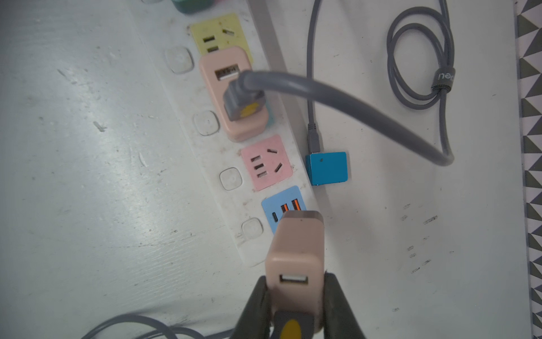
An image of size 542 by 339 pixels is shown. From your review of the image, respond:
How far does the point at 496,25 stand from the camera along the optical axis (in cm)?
25.1

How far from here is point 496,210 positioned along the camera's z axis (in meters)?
0.287

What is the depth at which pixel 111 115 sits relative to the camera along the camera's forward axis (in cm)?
15.7

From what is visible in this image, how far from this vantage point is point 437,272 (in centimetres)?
27.2

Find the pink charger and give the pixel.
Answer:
(296,249)

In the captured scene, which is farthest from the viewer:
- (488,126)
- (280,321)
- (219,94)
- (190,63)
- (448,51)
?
(488,126)

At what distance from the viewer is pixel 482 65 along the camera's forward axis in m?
0.254

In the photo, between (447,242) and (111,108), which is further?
(447,242)

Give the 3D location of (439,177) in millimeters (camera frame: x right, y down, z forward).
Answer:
(208, 2, 254)

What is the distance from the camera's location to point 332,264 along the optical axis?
22.6cm

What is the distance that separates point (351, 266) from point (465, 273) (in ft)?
0.674

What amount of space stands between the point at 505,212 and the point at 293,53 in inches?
15.09

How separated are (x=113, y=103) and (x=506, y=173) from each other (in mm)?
491

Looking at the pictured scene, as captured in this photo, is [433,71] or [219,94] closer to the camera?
[219,94]

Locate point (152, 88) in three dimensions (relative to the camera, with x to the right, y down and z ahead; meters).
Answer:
(-0.112, -0.070, 0.161)

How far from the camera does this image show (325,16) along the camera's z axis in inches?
7.58

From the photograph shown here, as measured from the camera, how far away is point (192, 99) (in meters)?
0.138

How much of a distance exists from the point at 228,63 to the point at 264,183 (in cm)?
8.5
